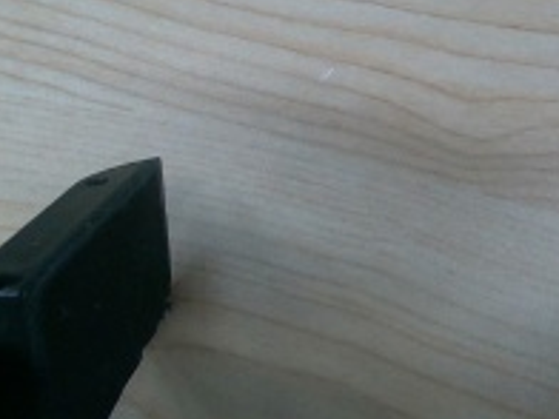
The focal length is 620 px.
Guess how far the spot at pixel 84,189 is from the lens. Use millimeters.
Somewhere near 85 mm.
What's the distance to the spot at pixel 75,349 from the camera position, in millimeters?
That's 71 mm.
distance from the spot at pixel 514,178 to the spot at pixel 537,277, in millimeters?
It's about 19 mm.
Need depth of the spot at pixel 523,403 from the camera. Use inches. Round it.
The spot at pixel 523,403 sits about 4 in away.
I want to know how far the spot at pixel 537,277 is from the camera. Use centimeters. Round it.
Roughly 10 cm from the viewpoint.
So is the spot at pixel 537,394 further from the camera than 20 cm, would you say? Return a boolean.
False
